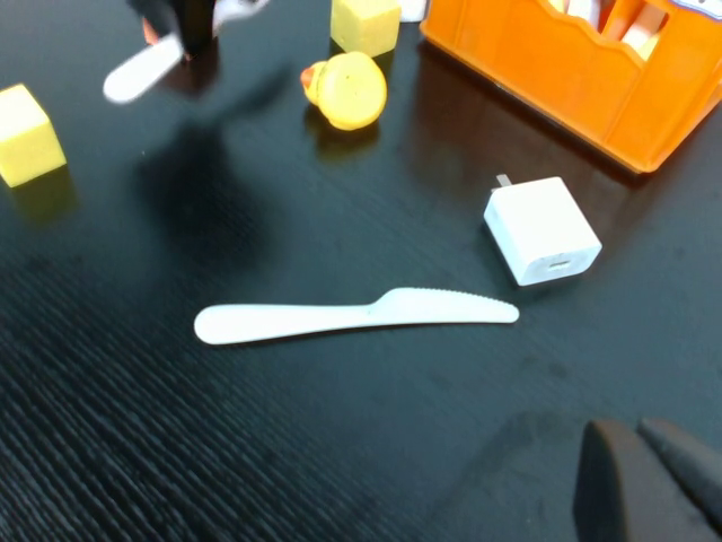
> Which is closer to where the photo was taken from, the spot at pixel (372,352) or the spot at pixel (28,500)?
the spot at pixel (28,500)
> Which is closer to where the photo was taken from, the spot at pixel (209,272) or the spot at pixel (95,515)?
the spot at pixel (95,515)
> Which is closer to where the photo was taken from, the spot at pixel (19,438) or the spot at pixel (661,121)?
the spot at pixel (19,438)
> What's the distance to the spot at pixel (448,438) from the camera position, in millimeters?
approximately 344mm
